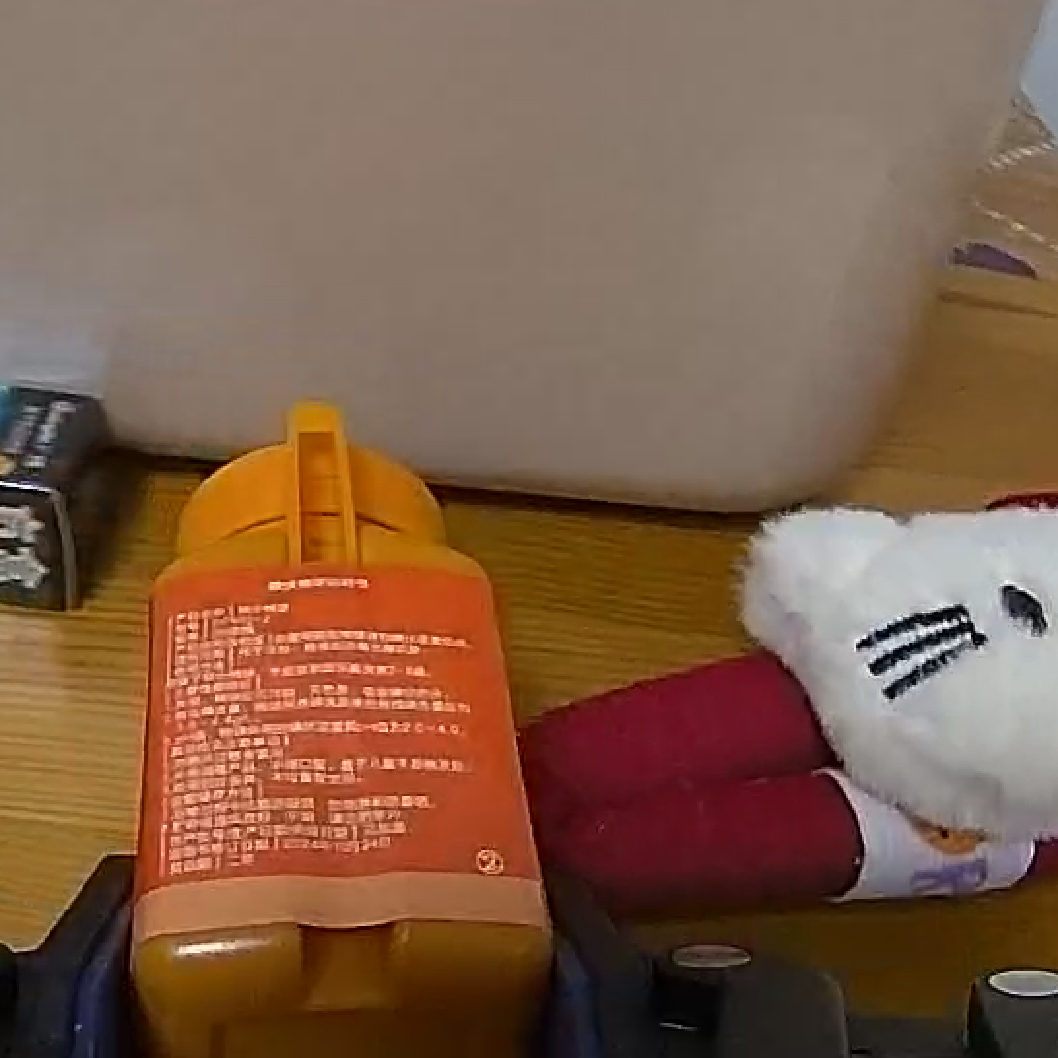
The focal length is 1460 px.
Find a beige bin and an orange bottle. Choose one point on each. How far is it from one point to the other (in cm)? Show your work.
Beige bin: pixel (511, 43), depth ≈ 16.9 cm
Orange bottle: pixel (338, 928), depth ≈ 10.6 cm
Gap across the image ≈ 9.3 cm
Depth gap = 16.9 - 10.6 = 6.3 cm
Straight-line distance = √(gap across the image² + depth gap²) = √(9.3² + 6.3²) = 11.2 cm
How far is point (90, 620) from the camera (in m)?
0.216
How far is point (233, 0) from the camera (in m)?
0.168
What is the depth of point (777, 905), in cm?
18.3
